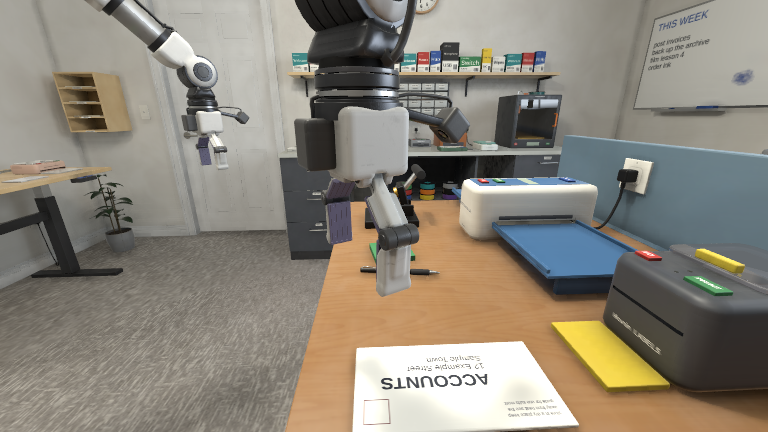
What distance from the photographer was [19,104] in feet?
7.331

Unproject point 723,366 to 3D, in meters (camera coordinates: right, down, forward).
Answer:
(0.317, 0.141, 0.285)

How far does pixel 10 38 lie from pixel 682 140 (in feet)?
16.299

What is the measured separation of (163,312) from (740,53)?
390.0cm

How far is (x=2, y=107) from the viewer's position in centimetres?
213.0

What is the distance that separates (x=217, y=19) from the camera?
8.230ft

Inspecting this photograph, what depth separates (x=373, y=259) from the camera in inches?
22.99

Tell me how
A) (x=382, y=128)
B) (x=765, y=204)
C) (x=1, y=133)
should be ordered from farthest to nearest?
(x=1, y=133)
(x=765, y=204)
(x=382, y=128)

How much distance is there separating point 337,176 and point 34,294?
116.19 inches

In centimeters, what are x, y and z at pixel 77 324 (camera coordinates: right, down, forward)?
(-174.1, 61.6, 173.2)

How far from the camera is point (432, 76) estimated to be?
2.535 meters

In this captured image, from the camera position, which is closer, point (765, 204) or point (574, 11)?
point (765, 204)

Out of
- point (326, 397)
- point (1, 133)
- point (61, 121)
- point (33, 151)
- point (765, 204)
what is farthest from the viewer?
point (61, 121)

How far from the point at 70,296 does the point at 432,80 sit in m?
3.094

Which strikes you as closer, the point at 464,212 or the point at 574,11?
the point at 464,212

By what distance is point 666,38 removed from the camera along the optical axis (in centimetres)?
237.6

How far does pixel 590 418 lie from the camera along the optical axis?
27.8cm

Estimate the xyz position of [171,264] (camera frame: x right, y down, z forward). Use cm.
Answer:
(-168.9, 38.5, 242.3)

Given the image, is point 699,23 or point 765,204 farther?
point 699,23

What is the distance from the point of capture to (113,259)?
2.512 m

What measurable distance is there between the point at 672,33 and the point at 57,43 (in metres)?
4.829

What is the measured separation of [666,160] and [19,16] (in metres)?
3.887

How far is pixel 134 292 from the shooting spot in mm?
2042
